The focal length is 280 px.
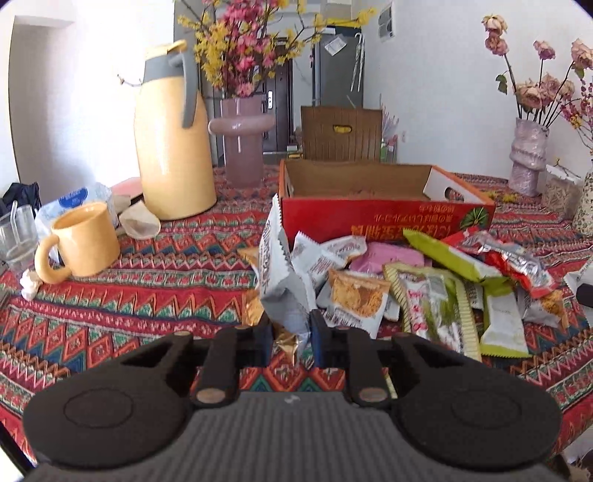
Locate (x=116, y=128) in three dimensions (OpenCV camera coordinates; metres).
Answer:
(-1.935, -1.294, 2.365)

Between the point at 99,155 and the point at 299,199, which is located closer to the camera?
the point at 299,199

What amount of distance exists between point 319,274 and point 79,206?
37.7 centimetres

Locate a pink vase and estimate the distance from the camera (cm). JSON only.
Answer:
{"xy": [242, 142], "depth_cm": 56.3}

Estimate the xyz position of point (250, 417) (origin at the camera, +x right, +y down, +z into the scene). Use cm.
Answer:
(-0.9, 3.7, 5.1)

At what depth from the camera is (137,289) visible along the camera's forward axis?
28.7 cm

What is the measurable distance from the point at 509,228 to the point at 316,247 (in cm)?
42.2

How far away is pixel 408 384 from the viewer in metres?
0.071

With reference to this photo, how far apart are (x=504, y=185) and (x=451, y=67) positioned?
2.929 feet

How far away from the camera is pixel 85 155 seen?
245.1 cm

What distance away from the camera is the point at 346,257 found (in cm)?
30.5

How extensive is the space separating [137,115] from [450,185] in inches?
22.96

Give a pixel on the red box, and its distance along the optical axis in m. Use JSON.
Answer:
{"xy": [381, 211], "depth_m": 0.339}

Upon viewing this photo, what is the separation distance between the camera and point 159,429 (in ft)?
0.141

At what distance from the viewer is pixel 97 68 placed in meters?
1.978

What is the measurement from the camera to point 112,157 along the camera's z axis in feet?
8.284

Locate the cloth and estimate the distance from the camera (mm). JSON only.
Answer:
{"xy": [148, 293], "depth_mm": 284}

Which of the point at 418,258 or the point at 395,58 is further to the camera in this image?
the point at 395,58

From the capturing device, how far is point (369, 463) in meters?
0.038

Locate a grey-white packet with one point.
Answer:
(283, 270)

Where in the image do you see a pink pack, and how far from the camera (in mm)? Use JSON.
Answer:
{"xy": [385, 256], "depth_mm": 308}

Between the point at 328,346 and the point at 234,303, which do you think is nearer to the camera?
the point at 328,346
